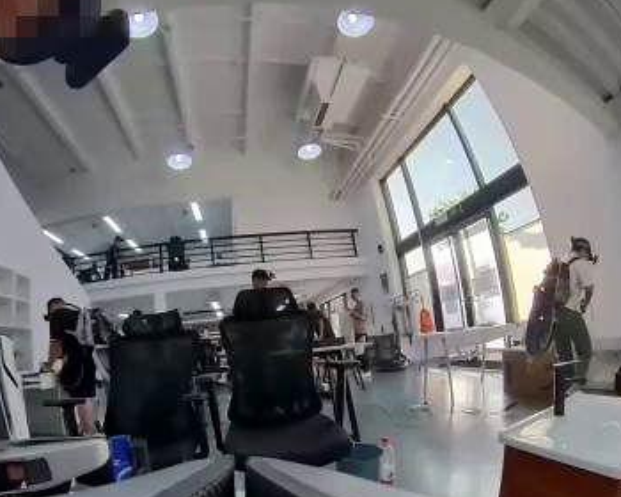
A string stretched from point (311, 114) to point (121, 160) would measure 5.1 m.
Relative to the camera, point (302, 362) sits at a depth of 1.3 m.
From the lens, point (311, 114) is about 5.5 m away.
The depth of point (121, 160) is 6.3 m.
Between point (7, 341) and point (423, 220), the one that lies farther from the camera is point (423, 220).
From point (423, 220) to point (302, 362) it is 5.4 m.
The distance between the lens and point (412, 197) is 6.2 m.
